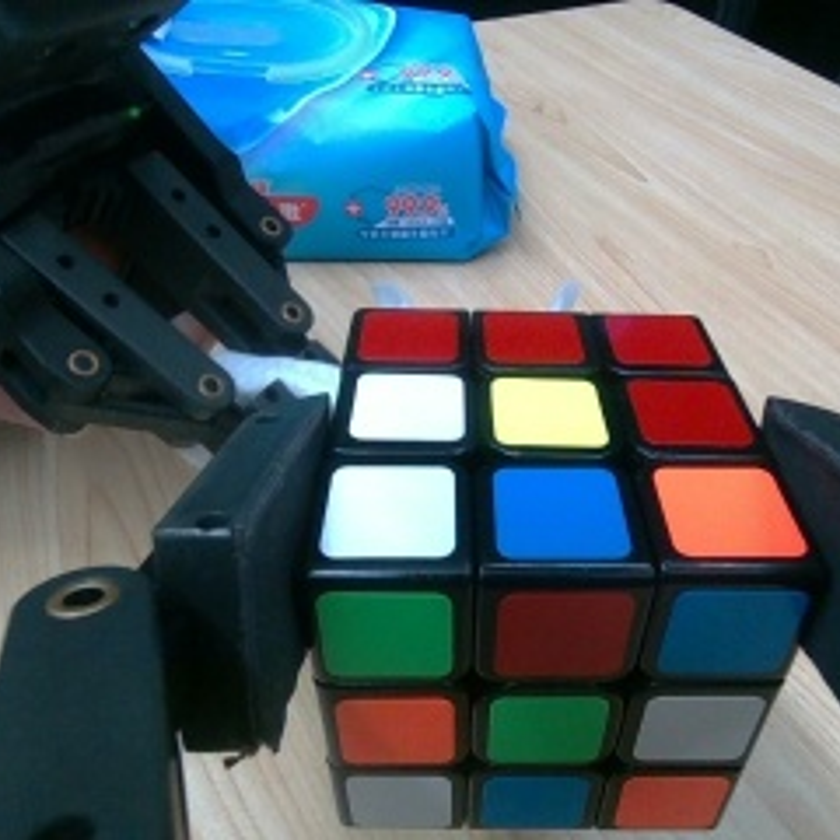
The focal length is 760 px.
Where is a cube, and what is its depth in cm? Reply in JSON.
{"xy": [540, 526], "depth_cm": 7.4}
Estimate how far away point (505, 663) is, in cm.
7.7
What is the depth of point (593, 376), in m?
0.09
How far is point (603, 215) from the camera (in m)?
0.36
